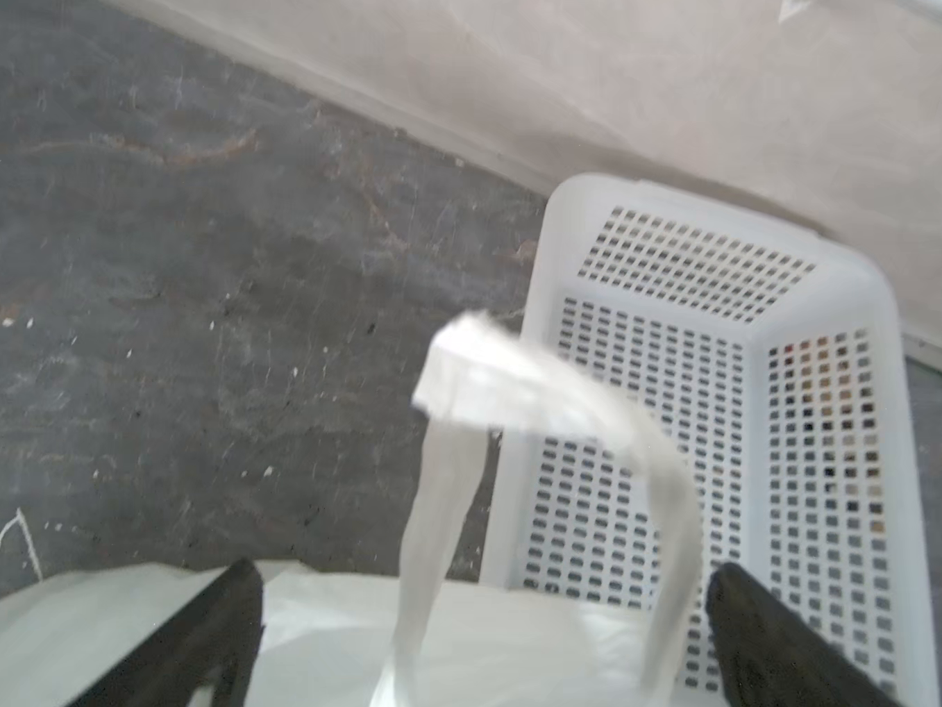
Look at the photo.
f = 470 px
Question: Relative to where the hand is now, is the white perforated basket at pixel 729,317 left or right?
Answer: right

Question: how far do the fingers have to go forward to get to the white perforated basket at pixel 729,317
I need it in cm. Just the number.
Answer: 30.7

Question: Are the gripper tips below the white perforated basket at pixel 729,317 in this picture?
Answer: yes

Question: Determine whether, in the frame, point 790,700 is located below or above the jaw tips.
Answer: below

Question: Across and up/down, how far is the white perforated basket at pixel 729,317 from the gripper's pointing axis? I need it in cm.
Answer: right: 20.4 and down: 9.6

